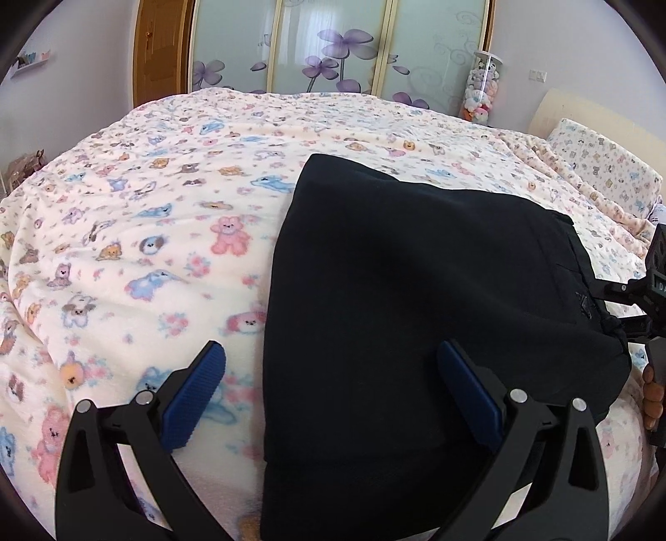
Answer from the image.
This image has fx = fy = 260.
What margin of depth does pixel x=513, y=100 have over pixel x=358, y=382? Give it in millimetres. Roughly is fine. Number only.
1089
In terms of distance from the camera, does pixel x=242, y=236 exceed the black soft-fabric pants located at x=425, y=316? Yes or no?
Yes
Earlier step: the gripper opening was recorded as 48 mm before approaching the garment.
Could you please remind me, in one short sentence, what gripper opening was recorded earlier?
The recorded gripper opening was 48 mm.
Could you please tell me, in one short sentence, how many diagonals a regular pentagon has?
A regular pentagon has five diagonals.
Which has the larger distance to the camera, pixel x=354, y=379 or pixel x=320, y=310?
pixel x=320, y=310
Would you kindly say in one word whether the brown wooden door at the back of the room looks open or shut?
Shut
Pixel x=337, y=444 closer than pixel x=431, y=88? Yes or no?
Yes
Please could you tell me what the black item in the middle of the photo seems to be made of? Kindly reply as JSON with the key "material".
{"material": "fabric"}
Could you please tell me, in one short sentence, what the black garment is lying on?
The black garment is lying on a bed with a patterned cover.
